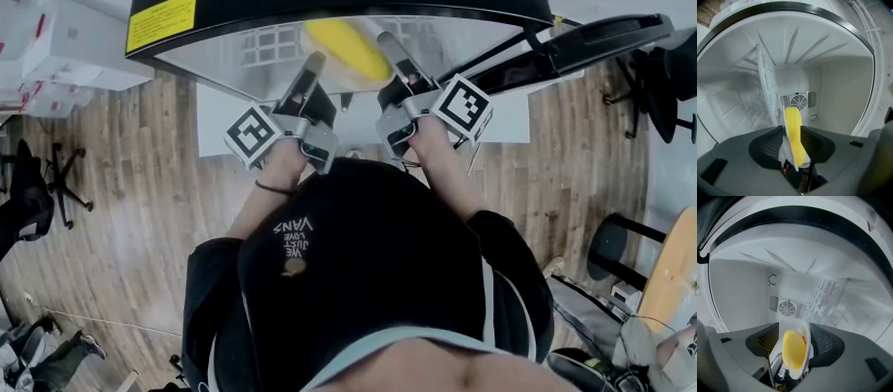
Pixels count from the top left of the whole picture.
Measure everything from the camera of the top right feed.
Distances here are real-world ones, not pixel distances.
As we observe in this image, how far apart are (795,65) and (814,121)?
34.3cm

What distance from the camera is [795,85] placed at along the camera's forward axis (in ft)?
0.820

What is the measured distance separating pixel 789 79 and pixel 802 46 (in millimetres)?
165

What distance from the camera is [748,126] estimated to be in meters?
0.204

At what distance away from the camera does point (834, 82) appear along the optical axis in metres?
0.199

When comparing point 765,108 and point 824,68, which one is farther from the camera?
point 765,108

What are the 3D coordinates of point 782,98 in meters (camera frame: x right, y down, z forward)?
(-0.055, 0.001, 0.261)

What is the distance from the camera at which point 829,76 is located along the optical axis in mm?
214

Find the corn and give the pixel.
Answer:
[794,134]

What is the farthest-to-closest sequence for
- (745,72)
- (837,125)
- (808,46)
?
(837,125), (745,72), (808,46)

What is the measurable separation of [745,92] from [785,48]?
0.818ft

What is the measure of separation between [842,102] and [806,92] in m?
0.159

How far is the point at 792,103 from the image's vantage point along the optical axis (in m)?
0.273

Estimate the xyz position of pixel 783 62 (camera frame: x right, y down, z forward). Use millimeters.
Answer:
(-37, -114, 168)

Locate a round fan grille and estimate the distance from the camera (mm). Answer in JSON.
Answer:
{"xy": [799, 101], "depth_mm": 275}

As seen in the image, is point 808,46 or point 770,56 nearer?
point 808,46

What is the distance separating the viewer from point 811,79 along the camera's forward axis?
254 millimetres

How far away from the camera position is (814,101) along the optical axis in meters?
0.299

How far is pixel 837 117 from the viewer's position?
20.8 cm
